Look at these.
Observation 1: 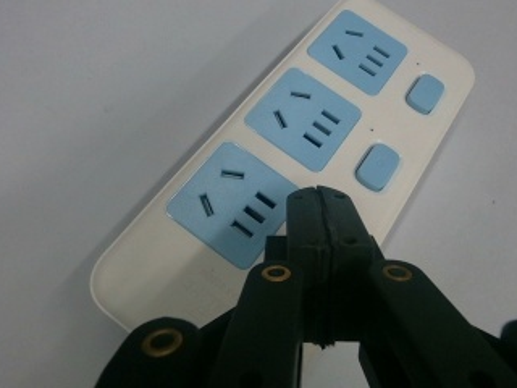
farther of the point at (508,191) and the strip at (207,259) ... the point at (508,191)
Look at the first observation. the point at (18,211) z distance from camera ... 14.2 cm
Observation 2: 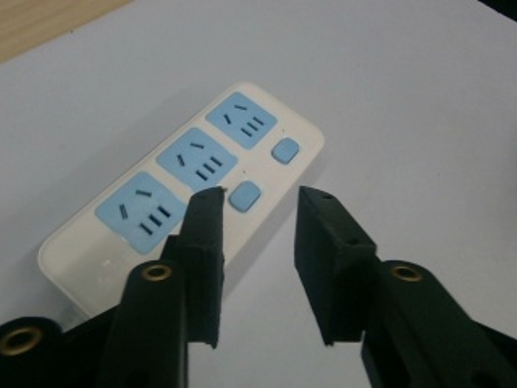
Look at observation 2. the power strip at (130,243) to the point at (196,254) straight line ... 9.5 cm
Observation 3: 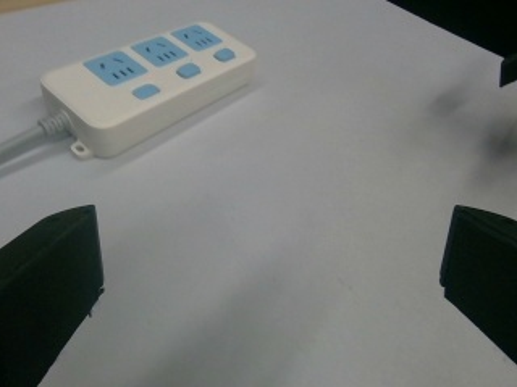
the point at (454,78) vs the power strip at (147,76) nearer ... the power strip at (147,76)
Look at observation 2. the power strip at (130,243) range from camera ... 15.9 cm
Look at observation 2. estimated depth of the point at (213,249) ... 7.7 cm
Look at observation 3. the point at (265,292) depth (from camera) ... 20.5 cm
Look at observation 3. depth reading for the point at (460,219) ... 8.2 cm
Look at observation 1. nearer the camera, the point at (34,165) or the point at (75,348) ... the point at (75,348)
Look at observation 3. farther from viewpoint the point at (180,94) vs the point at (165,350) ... the point at (180,94)
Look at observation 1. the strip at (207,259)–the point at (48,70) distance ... 12.1 cm
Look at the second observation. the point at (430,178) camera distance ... 27.2 cm
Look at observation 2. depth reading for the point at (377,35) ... 34.4 cm
